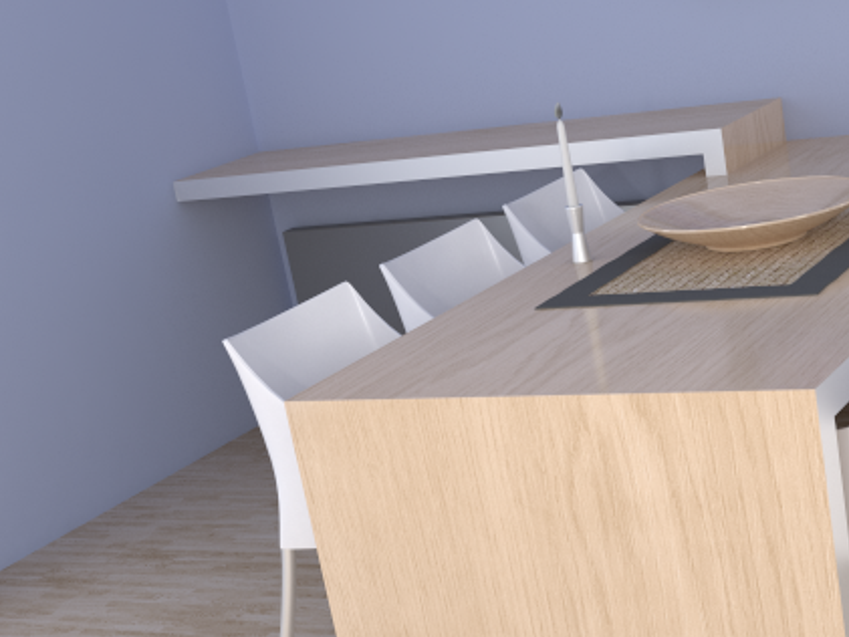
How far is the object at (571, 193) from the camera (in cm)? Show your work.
Edge pixels: (560, 109), (581, 263)
Physical size ≈ 33.8 cm
Size in pixels = √((581 − 560)² + (263 − 109)²) = 155 px
Focal length ≈ 1790 px
Depth = focal length × physical size ÷ size in pixels = 1790 × 33.8 ÷ 155 = 390.3 cm
